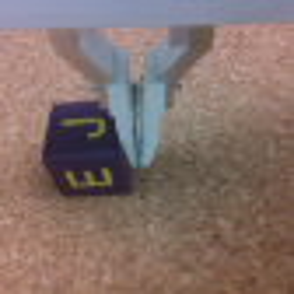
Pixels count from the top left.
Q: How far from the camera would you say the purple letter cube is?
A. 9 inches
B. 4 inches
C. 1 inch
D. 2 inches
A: A
